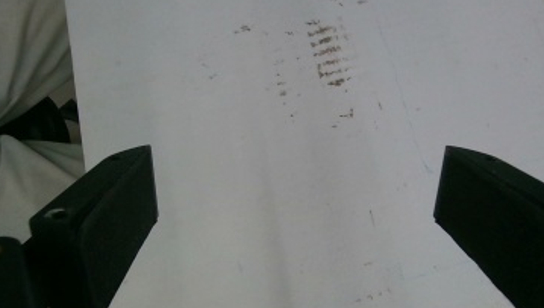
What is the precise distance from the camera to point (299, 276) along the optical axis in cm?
28.7

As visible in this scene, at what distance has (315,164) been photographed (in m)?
0.30

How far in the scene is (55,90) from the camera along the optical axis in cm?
49.3

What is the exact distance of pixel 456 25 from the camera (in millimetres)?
347

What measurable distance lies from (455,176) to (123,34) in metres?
0.31

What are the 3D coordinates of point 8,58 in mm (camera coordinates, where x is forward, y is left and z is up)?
(425, 353, 128)

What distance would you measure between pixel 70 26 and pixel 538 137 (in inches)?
18.56

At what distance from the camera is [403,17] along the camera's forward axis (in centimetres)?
34.0

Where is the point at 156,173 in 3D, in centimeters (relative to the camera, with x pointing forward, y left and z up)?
(28.5, 10.0, -1.7)

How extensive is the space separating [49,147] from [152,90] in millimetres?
248

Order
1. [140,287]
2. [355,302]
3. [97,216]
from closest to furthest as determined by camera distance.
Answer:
1. [97,216]
2. [140,287]
3. [355,302]

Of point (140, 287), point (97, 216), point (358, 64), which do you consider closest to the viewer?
point (97, 216)

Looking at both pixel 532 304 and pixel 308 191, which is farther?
pixel 308 191

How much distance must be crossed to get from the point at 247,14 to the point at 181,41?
0.07m

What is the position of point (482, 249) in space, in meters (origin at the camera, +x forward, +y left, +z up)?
(0.082, -0.051, -0.023)

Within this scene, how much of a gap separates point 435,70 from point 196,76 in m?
0.24

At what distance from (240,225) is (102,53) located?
0.20 meters

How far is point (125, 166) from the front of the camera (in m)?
0.08

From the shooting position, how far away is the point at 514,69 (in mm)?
347

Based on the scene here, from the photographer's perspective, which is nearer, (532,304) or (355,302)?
(532,304)

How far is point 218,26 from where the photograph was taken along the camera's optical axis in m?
0.31

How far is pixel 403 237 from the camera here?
30.4cm
